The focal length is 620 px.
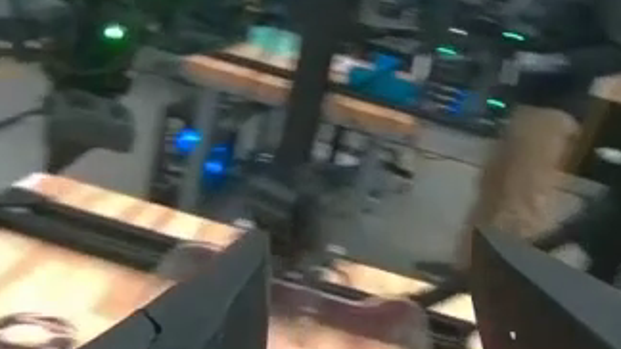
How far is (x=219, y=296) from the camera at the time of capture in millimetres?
78

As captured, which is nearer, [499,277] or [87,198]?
[499,277]

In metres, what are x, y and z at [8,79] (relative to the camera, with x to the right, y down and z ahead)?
(-2.152, -0.679, 4.423)

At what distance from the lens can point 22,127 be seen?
368.8 centimetres

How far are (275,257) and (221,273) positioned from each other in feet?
2.220

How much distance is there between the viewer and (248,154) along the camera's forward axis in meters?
3.164

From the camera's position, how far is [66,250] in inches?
31.32

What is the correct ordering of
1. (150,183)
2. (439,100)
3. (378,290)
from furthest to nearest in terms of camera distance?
1. (150,183)
2. (439,100)
3. (378,290)

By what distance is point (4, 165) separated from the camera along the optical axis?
313.2cm

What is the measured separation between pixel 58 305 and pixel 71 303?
0.048 feet

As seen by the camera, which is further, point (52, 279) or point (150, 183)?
point (150, 183)

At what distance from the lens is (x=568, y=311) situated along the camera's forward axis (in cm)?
7.4

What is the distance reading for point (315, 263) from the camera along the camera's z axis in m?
0.822

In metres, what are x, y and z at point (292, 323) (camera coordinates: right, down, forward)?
(-0.022, 0.179, 0.762)

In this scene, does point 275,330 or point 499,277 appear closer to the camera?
point 499,277

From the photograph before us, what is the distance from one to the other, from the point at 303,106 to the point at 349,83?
1.528m

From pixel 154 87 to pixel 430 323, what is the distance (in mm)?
4487

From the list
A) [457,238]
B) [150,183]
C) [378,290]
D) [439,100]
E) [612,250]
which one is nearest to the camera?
[612,250]

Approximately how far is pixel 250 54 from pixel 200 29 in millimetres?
2903

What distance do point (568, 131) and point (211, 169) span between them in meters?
1.370

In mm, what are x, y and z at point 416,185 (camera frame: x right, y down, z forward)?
(650, 61, 3789)

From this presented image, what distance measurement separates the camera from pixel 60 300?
27.35 inches

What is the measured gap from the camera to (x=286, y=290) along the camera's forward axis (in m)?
0.769
